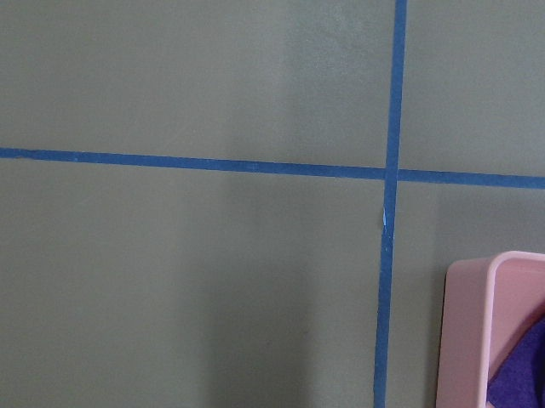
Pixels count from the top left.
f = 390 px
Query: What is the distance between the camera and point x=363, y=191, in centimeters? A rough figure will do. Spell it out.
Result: thirty-four centimetres
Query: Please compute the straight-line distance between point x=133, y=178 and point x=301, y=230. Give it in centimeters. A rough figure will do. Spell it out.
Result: sixteen centimetres
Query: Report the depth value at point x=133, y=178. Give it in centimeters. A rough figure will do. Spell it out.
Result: thirty-six centimetres
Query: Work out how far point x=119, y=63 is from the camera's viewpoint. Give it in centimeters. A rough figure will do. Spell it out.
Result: thirty-seven centimetres
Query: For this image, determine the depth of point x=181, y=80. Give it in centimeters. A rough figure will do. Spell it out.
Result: thirty-seven centimetres
